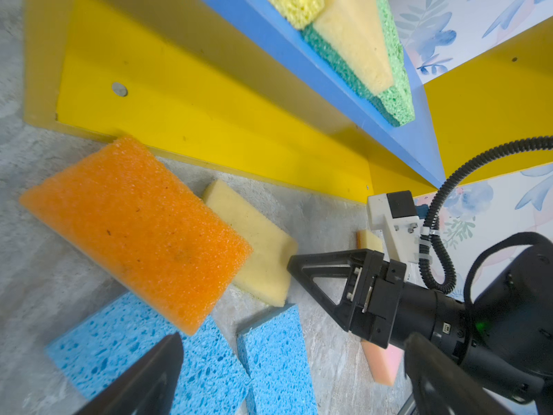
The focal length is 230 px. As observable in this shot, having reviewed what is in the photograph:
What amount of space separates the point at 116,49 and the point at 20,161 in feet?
0.319

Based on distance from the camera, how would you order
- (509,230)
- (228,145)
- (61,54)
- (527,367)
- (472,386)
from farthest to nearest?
1. (509,230)
2. (228,145)
3. (61,54)
4. (527,367)
5. (472,386)

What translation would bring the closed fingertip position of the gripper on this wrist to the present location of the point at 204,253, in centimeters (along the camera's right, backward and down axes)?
(-5.6, -7.5, -2.3)

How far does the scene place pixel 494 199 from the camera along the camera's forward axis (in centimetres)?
62.1

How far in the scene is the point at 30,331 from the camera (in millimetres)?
133

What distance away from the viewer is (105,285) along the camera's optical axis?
0.159 m

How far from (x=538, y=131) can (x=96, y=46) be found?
537mm

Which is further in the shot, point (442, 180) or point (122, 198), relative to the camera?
point (442, 180)

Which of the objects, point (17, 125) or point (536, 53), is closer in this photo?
point (17, 125)

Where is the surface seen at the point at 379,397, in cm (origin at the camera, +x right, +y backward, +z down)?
(16.8, -35.7, 28.8)

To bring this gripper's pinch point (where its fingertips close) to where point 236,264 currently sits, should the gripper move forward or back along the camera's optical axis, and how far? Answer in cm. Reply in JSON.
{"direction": "forward", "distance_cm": 8.4}

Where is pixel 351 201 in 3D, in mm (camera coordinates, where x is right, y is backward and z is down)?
(138, -418, -10)

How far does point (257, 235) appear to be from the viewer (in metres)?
0.231

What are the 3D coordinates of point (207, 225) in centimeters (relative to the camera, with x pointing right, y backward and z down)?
(-5.0, -17.4, 1.3)

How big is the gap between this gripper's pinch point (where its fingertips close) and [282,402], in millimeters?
170

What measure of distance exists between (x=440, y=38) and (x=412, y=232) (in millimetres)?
603

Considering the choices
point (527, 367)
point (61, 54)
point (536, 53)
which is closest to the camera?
point (527, 367)

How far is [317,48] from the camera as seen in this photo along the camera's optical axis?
12.0 cm

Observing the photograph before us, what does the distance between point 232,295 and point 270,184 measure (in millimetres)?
129

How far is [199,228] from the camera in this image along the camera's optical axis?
17.1 centimetres

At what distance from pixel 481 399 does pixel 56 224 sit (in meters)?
0.192

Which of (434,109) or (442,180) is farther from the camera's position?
(434,109)

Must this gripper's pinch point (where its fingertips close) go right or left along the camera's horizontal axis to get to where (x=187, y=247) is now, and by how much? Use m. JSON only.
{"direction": "left", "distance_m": 0.066}

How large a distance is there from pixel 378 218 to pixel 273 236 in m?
0.111

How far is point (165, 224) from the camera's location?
0.525 feet

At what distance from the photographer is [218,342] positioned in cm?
18.5

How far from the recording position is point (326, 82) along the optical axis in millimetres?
135
